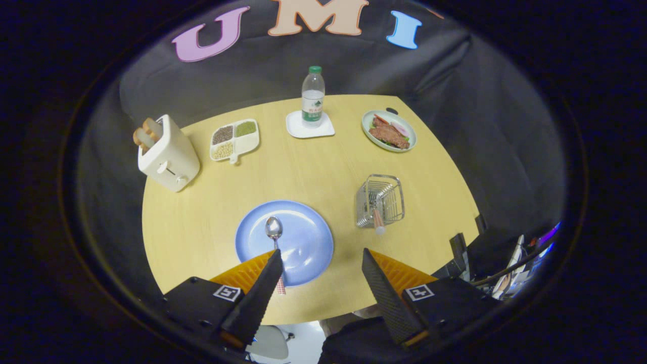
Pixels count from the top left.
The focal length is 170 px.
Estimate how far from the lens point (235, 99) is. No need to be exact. 0.53 metres
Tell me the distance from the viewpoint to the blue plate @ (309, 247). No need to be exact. 0.32 metres
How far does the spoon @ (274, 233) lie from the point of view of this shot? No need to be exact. 0.32 metres
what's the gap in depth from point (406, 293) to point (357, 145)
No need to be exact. 0.42 metres
